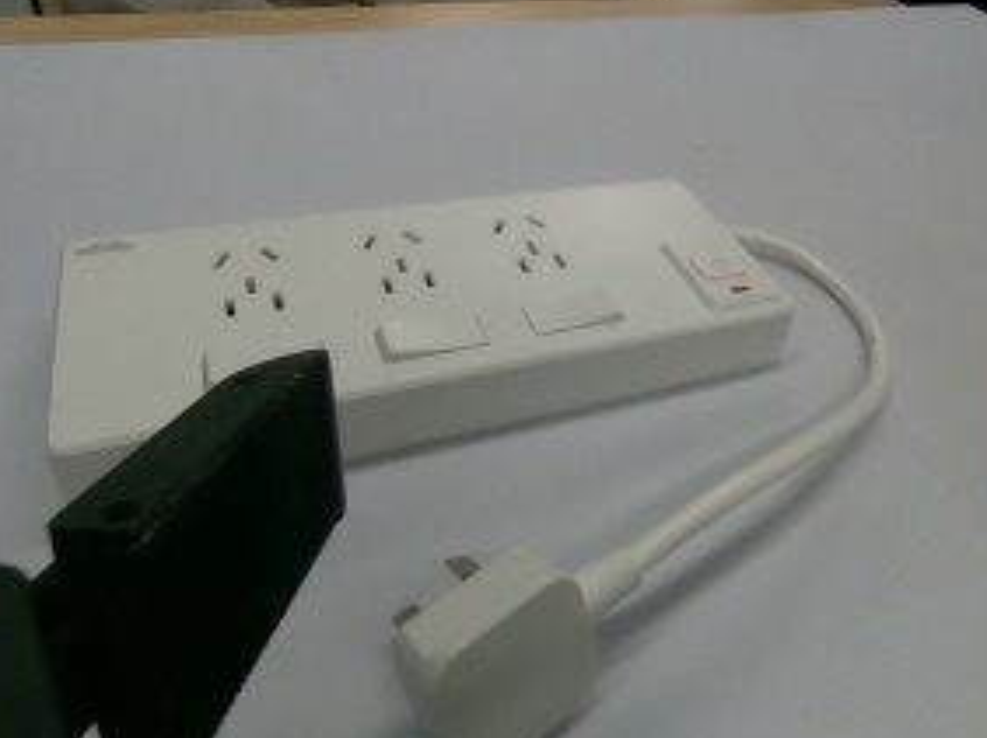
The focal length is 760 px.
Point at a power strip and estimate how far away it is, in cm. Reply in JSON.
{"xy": [502, 309], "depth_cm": 22.9}
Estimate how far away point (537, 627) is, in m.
0.150
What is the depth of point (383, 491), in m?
0.203
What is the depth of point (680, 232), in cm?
27.7
